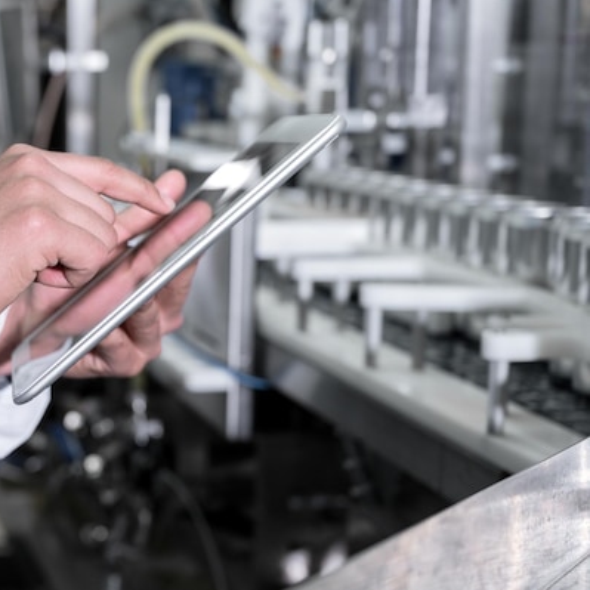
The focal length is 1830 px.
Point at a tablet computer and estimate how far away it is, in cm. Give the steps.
Position in the image: (157, 263)
Edge pixels: (12, 385), (337, 116)
Apparent span = √((337 - 12)² + (385 - 116)²) = 422 px
Real span ≈ 23.1 cm
Distance from the camera = focal length · real span / apparent span = 1830 · 23.1 / 422 = 100.2 cm
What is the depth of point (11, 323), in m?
1.213
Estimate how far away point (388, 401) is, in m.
1.324
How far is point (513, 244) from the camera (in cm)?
141.1
